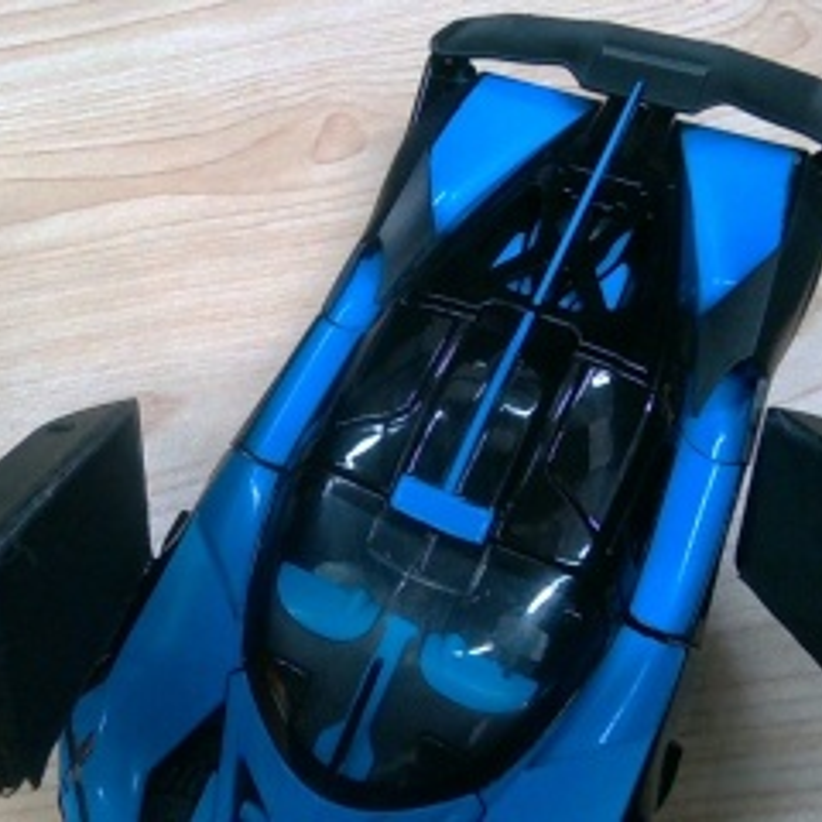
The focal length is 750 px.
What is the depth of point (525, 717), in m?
0.076
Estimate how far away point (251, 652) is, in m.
0.080
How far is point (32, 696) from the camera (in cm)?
6.7
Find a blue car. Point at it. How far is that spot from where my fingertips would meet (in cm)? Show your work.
Where the fingertips would meet: pixel (427, 453), depth: about 11.2 cm
Blue car: pixel (412, 631), depth: about 8.0 cm
Forward = object depth - fingertip depth = 8.0 - 11.2 = -3.2 cm
Right of the fingertips: about -0.4 cm
Down from the fingertips: about 1.7 cm
Total distance = sqrt(forward^2 + right^2 + down^2) = sqrt((-3.2)^2 + (-0.4)^2 + 1.7^2) = 3.6 cm
